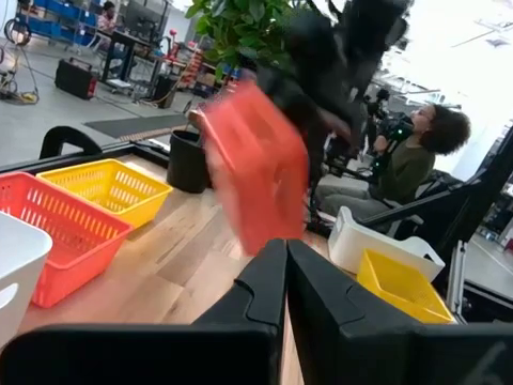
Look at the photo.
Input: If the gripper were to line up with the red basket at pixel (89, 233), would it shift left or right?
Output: Left
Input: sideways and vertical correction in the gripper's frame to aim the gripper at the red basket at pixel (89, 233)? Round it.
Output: Left by 8 inches, down by 5 inches
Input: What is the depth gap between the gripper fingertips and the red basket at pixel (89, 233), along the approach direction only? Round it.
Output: 10 inches
